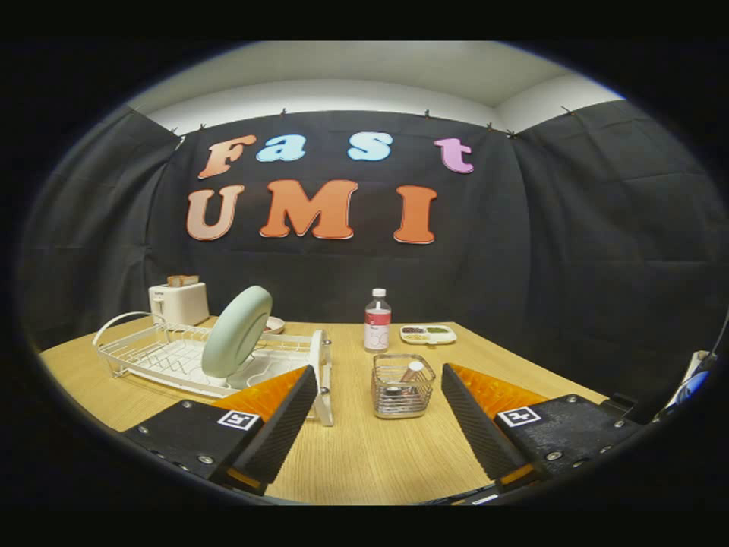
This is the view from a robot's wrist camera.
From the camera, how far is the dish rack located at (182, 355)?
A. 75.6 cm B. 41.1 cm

B.

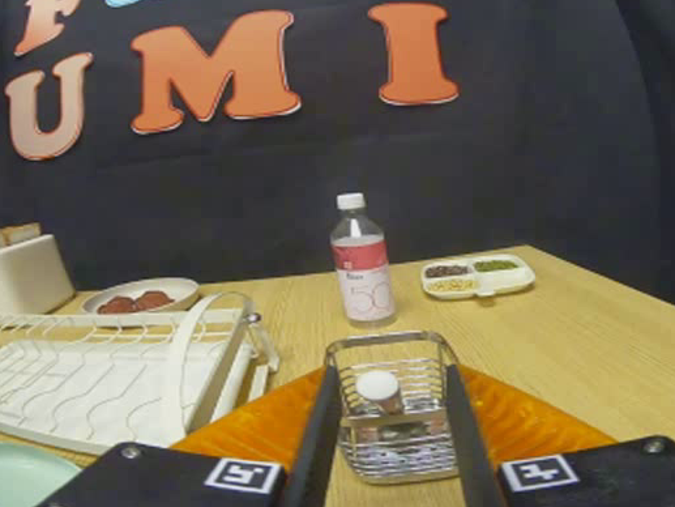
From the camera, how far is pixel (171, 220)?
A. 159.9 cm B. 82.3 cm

B.

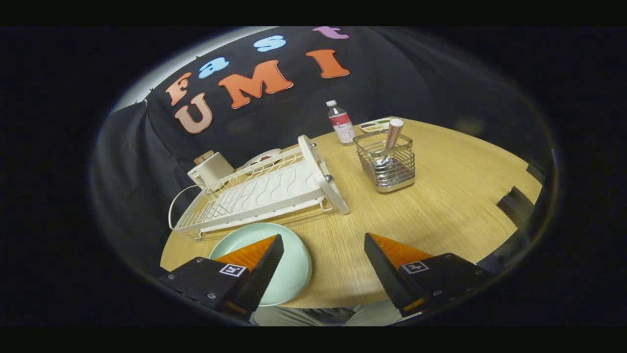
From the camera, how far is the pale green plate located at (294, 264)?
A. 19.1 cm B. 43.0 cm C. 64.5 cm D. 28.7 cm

A.

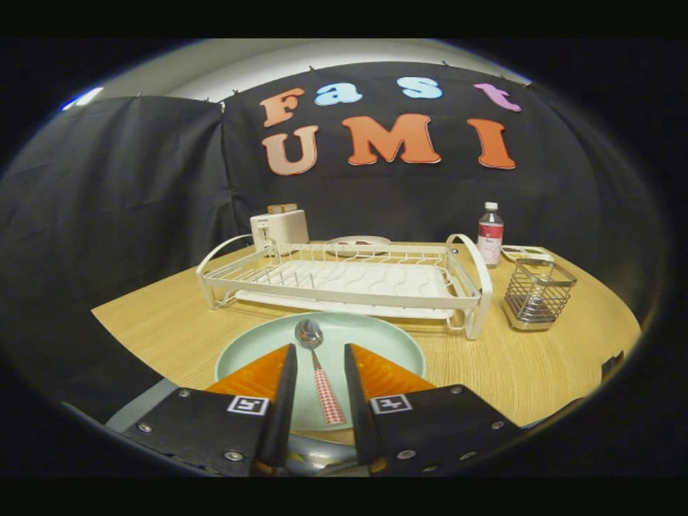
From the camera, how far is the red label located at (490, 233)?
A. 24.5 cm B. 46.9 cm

B.

